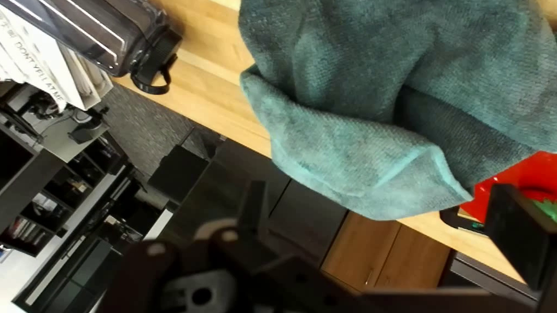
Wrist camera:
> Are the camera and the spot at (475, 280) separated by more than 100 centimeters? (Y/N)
Y
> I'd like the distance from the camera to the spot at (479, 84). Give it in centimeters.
22.0 centimeters
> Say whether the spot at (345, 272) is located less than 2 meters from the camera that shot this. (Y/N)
N
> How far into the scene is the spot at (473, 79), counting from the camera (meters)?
0.220 meters
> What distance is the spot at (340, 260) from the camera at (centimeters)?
246.4 centimeters
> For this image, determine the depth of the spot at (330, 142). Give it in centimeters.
23.8 centimeters
